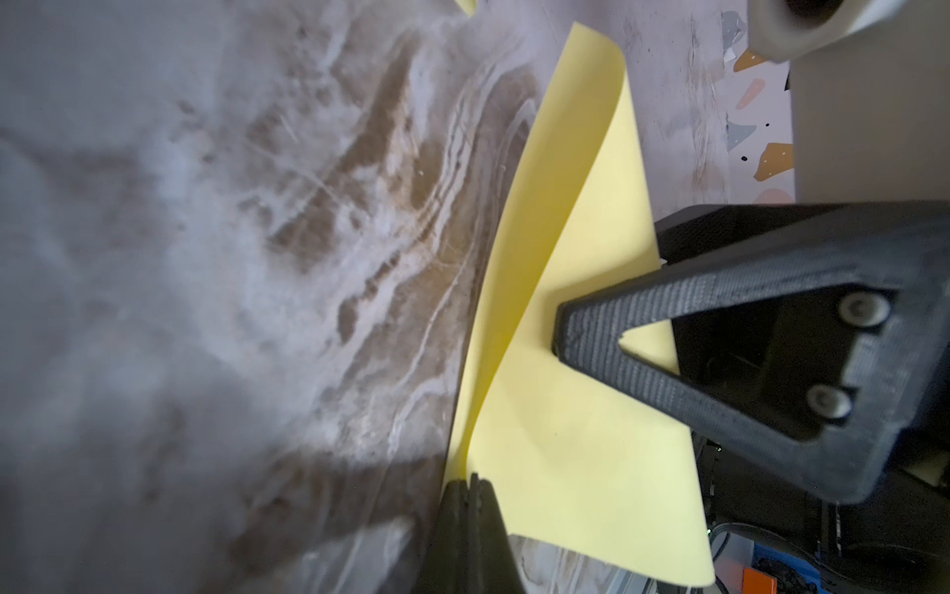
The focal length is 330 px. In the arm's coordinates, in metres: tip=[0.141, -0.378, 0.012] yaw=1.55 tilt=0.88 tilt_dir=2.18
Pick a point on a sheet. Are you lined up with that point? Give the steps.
Sheet: pixel (576, 462)
Where the gripper would land if lowered vertically: (457, 491)
Offset right in the picture ≈ 0.029 m
Offset up in the picture ≈ 0.006 m
Picture right, in the arm's axes = (cos(yaw), sin(yaw)) = (cos(1.55), sin(1.55)) = (0.021, 1.000)
Picture up, in the arm's axes = (-sin(yaw), cos(yaw)) = (-1.000, 0.021)
Move = offset right · picture right + offset up · picture up = 0.029 · (0.021, 1.000) + 0.006 · (-1.000, 0.021) = (-0.005, 0.029) m
Goal = tip + move = (0.141, -0.378) + (-0.005, 0.029) = (0.136, -0.349) m
Distance to move = √((-0.005)² + 0.029²) = 0.029 m
Lined up (within 0.02 m)? 0.029 ≥ 0.02, so no
